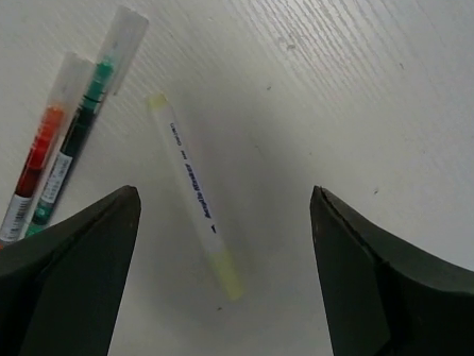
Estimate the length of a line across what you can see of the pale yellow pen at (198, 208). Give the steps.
Real size ≈ 12.7 cm
Opposite edges: (154, 94), (234, 299)
Apparent size = √((234 - 154)² + (299 - 94)²) = 220 px
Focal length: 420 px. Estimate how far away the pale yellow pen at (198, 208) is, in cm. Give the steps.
Depth = focal length × real size / apparent size = 420 × 12.7 / 220 = 24.2 cm
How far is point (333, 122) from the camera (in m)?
0.22
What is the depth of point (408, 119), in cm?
21.9
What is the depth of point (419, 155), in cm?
22.4
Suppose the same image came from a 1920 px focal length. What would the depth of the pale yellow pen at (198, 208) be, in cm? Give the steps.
Depth = focal length × real size / apparent size = 1920 × 12.7 / 220 = 110.8 cm
